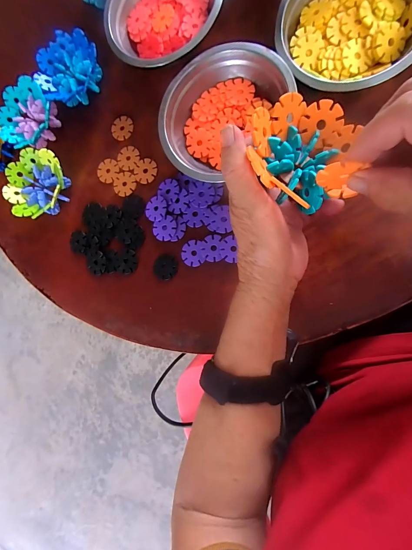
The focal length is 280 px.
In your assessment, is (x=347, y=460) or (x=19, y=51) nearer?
(x=347, y=460)

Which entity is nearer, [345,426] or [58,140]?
[345,426]

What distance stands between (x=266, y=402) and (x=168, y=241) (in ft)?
0.697

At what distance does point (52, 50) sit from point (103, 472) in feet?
3.670

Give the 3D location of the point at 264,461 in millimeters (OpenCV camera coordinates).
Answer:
(46, 147, 220)

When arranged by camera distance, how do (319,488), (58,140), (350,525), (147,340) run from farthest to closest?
(58,140) > (147,340) > (319,488) > (350,525)

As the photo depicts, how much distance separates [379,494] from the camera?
153 mm

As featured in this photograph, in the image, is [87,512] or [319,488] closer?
[319,488]

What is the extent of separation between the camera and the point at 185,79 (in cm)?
30.7

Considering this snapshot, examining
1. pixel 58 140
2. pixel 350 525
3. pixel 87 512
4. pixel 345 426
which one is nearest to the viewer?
pixel 350 525

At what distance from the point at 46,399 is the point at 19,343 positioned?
0.768ft

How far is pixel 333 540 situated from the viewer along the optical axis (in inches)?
5.67

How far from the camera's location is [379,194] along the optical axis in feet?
0.514

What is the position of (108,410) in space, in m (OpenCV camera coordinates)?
(-0.332, 0.462, 0.944)

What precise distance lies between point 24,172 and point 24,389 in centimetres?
97.8

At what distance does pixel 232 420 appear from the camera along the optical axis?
0.212m

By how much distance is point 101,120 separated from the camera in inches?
14.82

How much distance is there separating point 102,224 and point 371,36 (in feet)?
1.166

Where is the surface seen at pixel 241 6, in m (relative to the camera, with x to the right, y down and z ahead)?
(0.044, -0.333, 0.344)

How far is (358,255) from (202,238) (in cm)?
17.2

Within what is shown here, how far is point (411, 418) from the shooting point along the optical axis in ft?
0.589

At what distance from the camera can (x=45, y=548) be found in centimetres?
95.6

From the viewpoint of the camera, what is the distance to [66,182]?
1.238 ft
